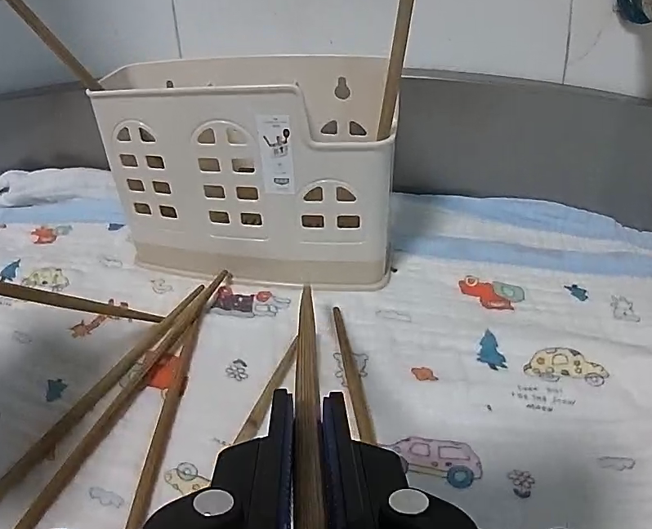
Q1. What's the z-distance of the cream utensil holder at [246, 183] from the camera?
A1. Depth: 301mm.

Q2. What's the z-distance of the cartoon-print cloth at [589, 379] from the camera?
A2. Depth: 265mm.

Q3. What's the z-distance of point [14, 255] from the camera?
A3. Depth: 387mm.

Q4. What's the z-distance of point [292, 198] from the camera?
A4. Depth: 303mm.

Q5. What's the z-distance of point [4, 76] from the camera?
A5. Depth: 439mm.

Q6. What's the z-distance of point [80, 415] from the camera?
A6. Depth: 255mm.

